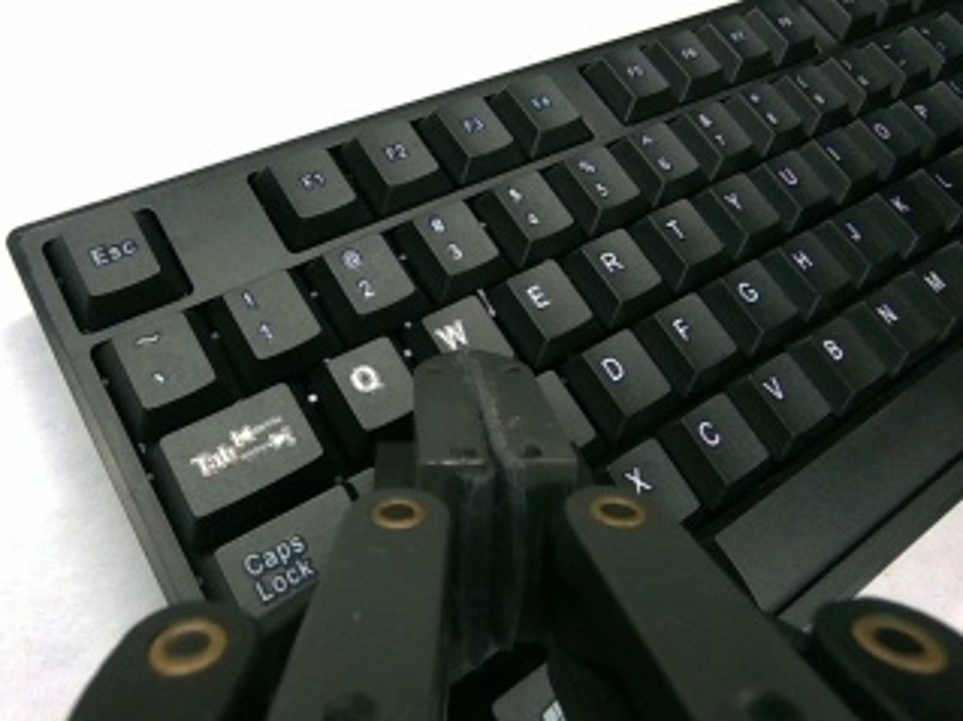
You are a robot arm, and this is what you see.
Moving sideways, through which edge could the key at 236,466 leave the frame after the shorter trip: left or right?
left
What sign is the key at 236,466's horizontal offset from centre if rightward counts as positive, negative or positive?
negative
If the camera pans left, will the black keyboard at 716,215 drift toward the middle of the frame?
no
